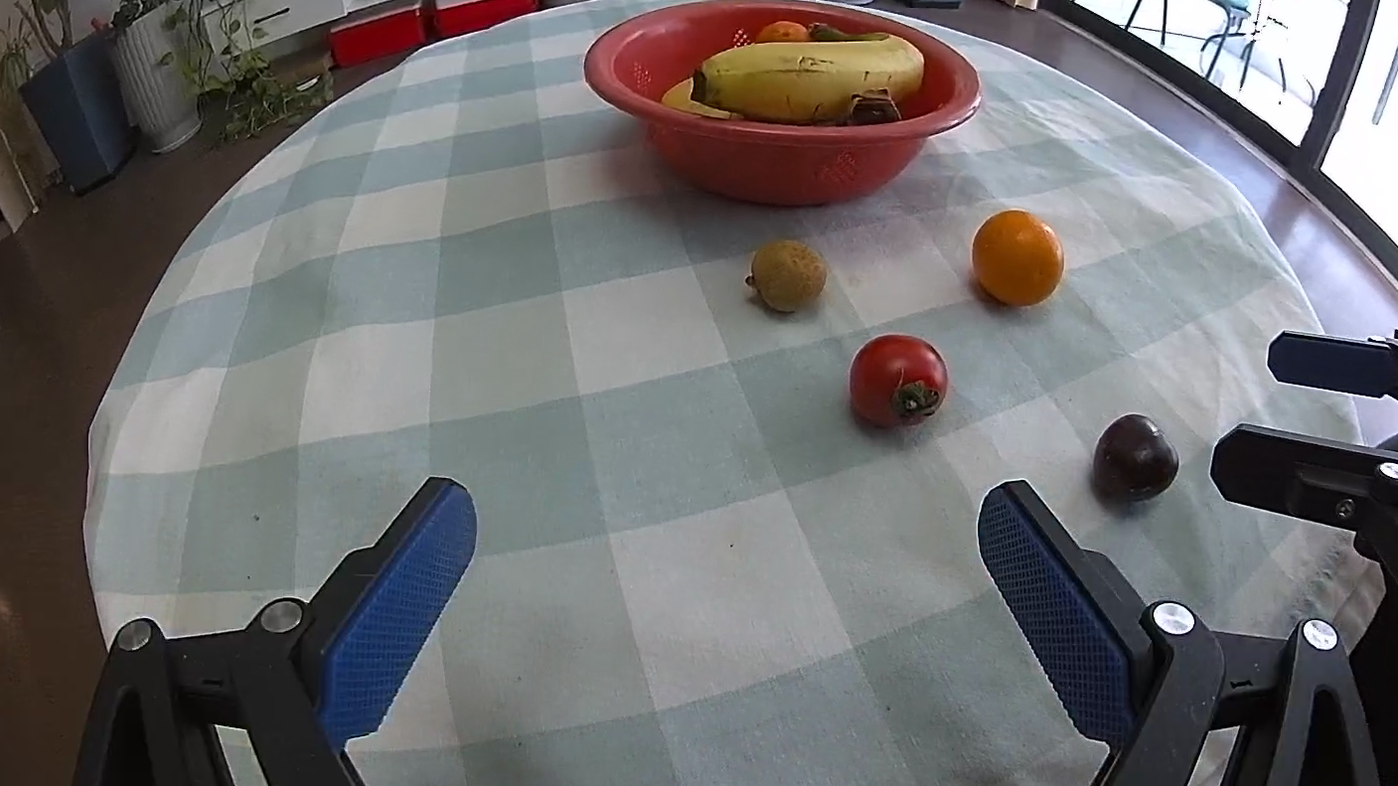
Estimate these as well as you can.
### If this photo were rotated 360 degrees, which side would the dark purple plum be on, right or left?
Right.

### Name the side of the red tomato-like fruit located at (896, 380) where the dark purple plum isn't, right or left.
Left.

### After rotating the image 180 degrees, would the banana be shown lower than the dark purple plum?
Yes.

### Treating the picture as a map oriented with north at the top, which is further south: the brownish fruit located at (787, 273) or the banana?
The brownish fruit.

